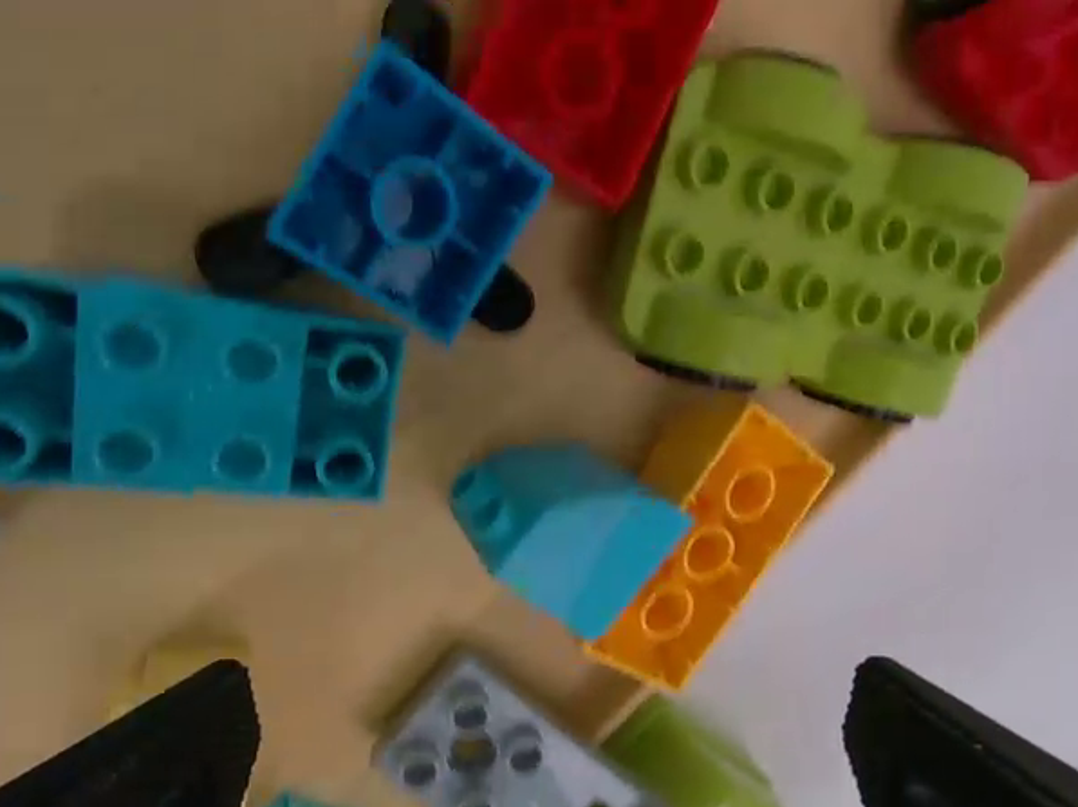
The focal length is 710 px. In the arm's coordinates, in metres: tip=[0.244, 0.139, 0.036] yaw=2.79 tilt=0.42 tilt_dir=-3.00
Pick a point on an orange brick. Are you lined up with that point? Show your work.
Orange brick: pixel (739, 524)
Where the gripper would land: (469, 559)
Gap right in the picture: about 0.064 m
Gap up in the picture: about -0.004 m
Picture right, in the arm's axes = (cos(yaw), sin(yaw)) = (cos(2.79), sin(2.79)) = (-0.939, 0.344)
Picture up, in the arm's axes = (-sin(yaw), cos(yaw)) = (-0.344, -0.939)
Move = gap right * picture right + gap up * picture up = 0.064 * (-0.939, 0.344) + (-0.004) * (-0.344, -0.939) = (-0.059, 0.026) m
Goal = tip + move = (0.244, 0.139) + (-0.059, 0.026) = (0.185, 0.165) m
Distance to move = sqrt((-0.059)^2 + 0.026^2) = 0.064 m
Lined up (within 0.02 m)? 0.064 >= 0.02, so no
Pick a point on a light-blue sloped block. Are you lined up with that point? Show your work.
Light-blue sloped block: pixel (576, 531)
Where the gripper would land: (469, 559)
Gap right in the picture: about 0.019 m
Gap up in the picture: about 0.006 m
Picture right, in the arm's axes = (cos(yaw), sin(yaw)) = (cos(2.79), sin(2.79)) = (-0.939, 0.344)
Picture up, in the arm's axes = (-sin(yaw), cos(yaw)) = (-0.344, -0.939)
Move = gap right * picture right + gap up * picture up = 0.019 * (-0.939, 0.344) + 0.006 * (-0.344, -0.939) = (-0.020, 0.001) m
Goal = tip + move = (0.244, 0.139) + (-0.020, 0.001) = (0.224, 0.140) m
Distance to move = sqrt((-0.020)^2 + 0.001^2) = 0.02002 m
Lined up (within 0.02 m)? 0.02002 >= 0.02, so no
